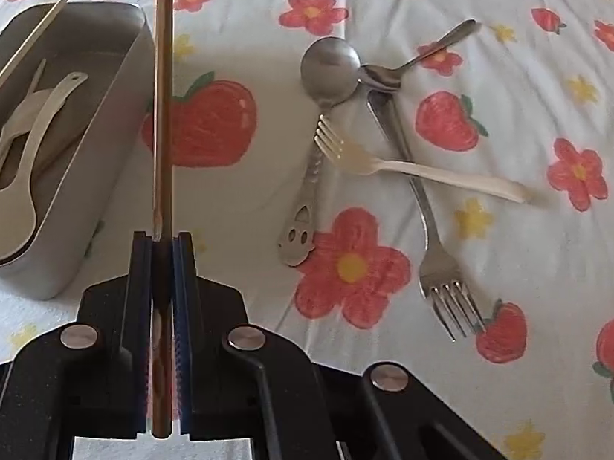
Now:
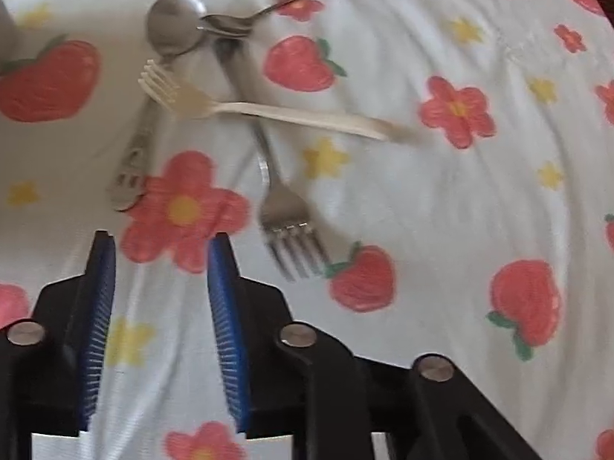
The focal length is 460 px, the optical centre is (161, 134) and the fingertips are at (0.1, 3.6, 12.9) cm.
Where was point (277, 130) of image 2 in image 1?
[433, 190]
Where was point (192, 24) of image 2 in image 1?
[351, 75]
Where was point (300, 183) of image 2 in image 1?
[453, 243]
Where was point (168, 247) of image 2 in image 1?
[339, 304]
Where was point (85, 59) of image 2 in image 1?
[239, 102]
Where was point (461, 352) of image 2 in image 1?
[569, 398]
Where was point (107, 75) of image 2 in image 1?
[261, 121]
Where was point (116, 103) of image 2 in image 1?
[276, 153]
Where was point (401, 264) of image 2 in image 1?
[531, 320]
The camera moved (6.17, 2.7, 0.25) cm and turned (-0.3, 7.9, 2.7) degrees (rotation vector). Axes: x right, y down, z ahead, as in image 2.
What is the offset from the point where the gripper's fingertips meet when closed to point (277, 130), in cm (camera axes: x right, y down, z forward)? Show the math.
Same point in image 1: (433, 190)
Lens distortion: too large to triangulate
Estimated depth ≈ 25.4 cm
Right of the camera ≈ 6.6 cm
Down from the camera ≈ -0.2 cm
From the fingertips = (right, down, depth) - fingertips = (6.6, -0.2, 25.4) - (0.1, 3.6, 12.9) = (6.5, -3.8, 12.5) cm
If I closed now, would that point be between the fingertips? no
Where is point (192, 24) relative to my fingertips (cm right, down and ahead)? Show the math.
Same point in image 1: (351, 75)
Lens distortion: too large to triangulate
Estimated depth ≈ 29.7 cm
Right of the camera ≈ 2.1 cm
Down from the camera ≈ -7.3 cm
From the fingertips = (right, down, depth) - fingertips = (2.1, -7.3, 29.7) - (0.1, 3.6, 12.9) = (2.0, -10.9, 16.8) cm
If I closed now, would that point be between the fingertips? no
